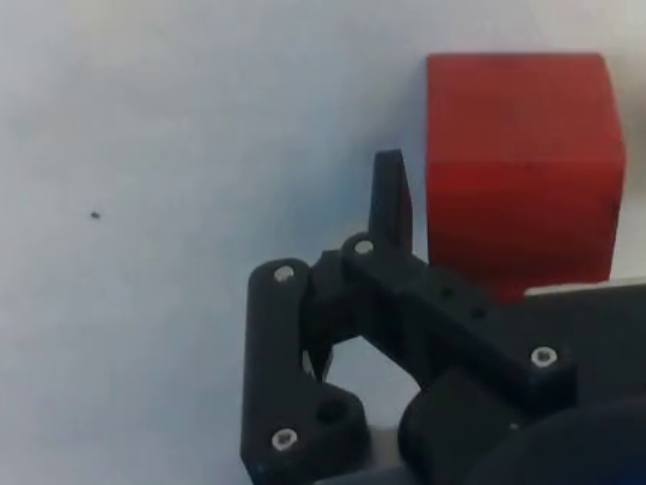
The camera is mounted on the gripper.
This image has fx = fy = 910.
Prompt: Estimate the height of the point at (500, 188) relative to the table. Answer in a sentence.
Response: Its height is 53 mm.

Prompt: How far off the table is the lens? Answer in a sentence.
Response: It's 223 mm up.

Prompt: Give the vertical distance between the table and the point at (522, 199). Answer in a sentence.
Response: It's 53 mm up.

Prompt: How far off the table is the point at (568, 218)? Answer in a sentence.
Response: It's 53 mm up.

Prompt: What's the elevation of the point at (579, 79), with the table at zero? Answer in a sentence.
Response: It's 16 mm up.

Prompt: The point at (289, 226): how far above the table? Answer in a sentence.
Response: It's 0 mm up.

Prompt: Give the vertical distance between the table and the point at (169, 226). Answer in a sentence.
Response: It's 0 mm up.

